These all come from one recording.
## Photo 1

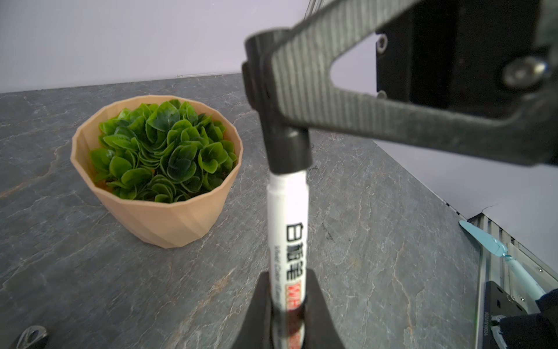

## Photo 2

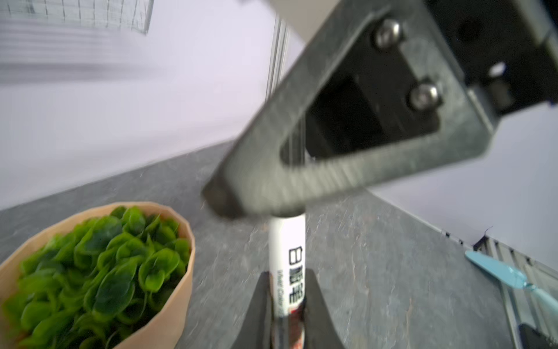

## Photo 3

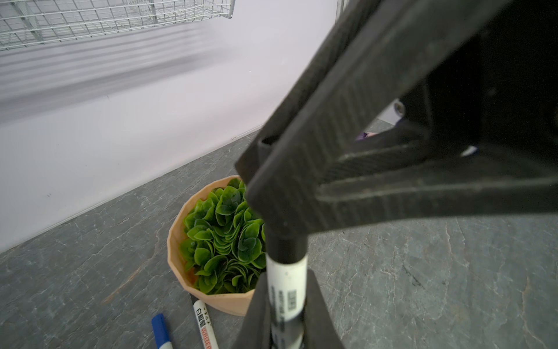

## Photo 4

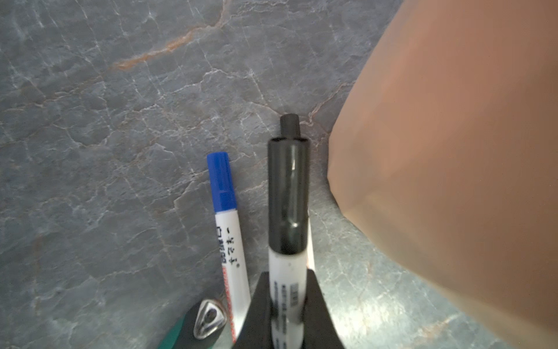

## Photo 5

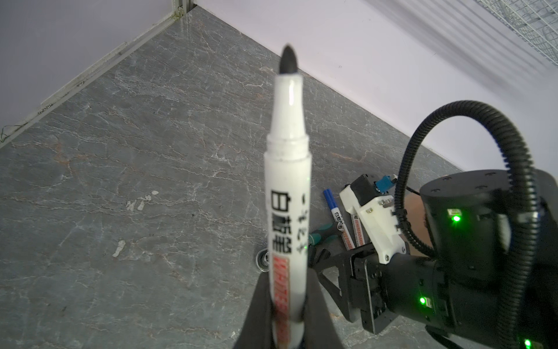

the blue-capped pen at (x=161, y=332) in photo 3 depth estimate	235 millimeters
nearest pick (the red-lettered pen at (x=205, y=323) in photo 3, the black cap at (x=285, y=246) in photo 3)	the black cap
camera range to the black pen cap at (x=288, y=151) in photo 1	52 millimeters
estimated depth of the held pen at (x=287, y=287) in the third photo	69 millimeters
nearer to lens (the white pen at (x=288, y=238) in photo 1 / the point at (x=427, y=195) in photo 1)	the white pen at (x=288, y=238) in photo 1
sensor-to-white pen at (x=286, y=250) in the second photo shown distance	64 millimeters
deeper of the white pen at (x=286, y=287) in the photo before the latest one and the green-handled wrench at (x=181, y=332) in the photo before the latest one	the green-handled wrench
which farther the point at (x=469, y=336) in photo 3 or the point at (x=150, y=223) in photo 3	the point at (x=150, y=223) in photo 3
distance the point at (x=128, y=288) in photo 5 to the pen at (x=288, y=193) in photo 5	257 millimeters
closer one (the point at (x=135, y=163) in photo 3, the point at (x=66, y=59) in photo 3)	the point at (x=66, y=59) in photo 3
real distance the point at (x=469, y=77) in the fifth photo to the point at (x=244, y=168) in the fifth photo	536 millimeters
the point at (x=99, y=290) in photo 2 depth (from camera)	148 millimeters
